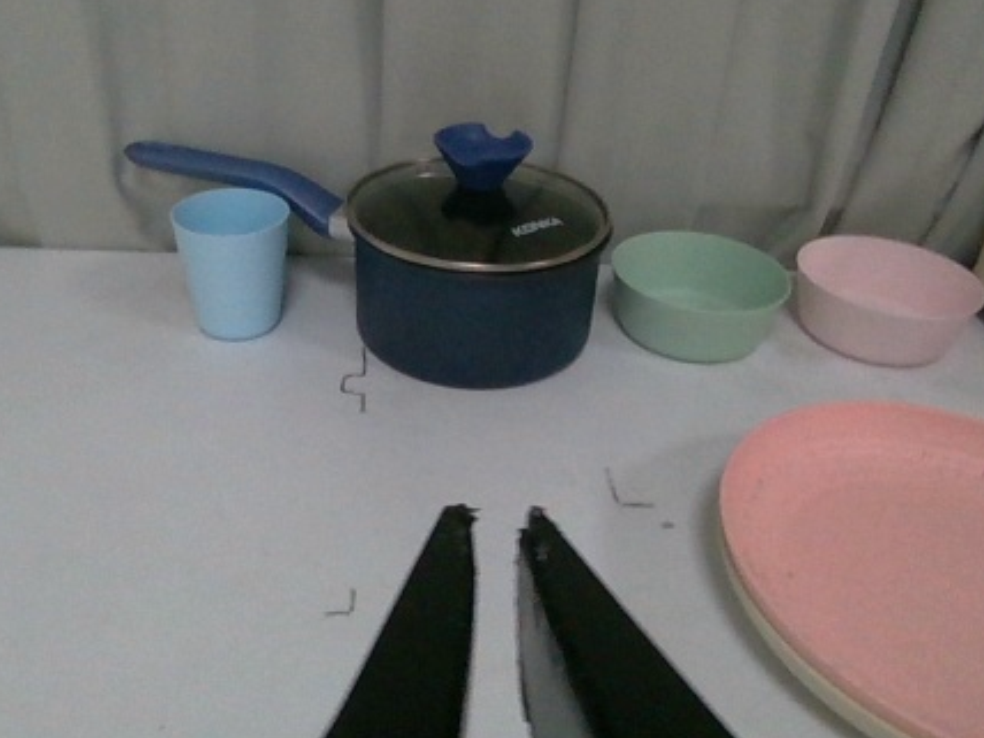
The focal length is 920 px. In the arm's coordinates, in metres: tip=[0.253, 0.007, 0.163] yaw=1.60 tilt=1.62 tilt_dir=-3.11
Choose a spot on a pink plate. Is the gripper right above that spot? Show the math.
Pink plate: at (932, 562)
Going straight down, the gripper lands: below the picture
Offset right in the picture ≈ 0.261 m
Offset up in the picture ≈ 0.254 m
Picture right, in the arm's axes = (cos(yaw), sin(yaw)) = (cos(1.60), sin(1.60)) = (-0.029, 1.000)
Picture up, in the arm's axes = (-sin(yaw), cos(yaw)) = (-1.000, -0.029)
Move = offset right × picture right + offset up × picture up = 0.261 × (-0.029, 1.000) + 0.254 × (-1.000, -0.029) = (-0.262, 0.254) m
Target = tip + move = (0.253, 0.007) + (-0.262, 0.254) = (-0.009, 0.261) m
Distance to move = √((-0.262)² + 0.254²) = 0.365 m
Lined up (within 0.02 m)? 0.365 ≥ 0.02, so no
